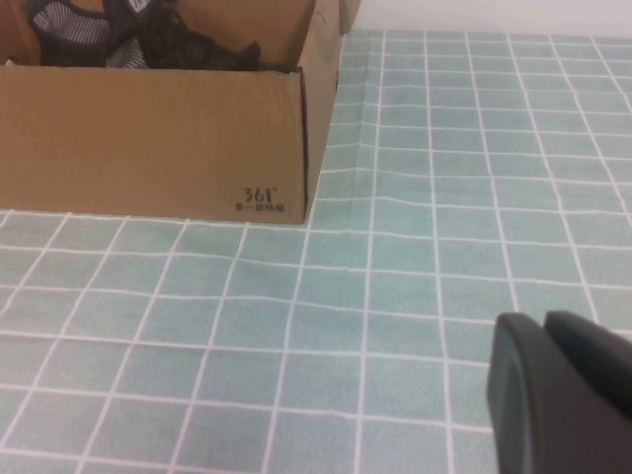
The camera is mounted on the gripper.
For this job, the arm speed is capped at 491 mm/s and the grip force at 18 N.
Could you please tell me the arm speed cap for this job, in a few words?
491 mm/s
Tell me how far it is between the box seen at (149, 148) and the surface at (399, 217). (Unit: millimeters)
186mm
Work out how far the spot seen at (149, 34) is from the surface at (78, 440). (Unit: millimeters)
358mm
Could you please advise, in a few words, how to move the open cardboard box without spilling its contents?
Keep it upright and support its base
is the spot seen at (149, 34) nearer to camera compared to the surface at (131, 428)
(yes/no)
no
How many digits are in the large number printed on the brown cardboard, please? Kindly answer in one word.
Three
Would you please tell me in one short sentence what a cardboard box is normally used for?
It is used for storing or carrying things.
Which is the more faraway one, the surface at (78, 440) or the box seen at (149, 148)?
the box seen at (149, 148)
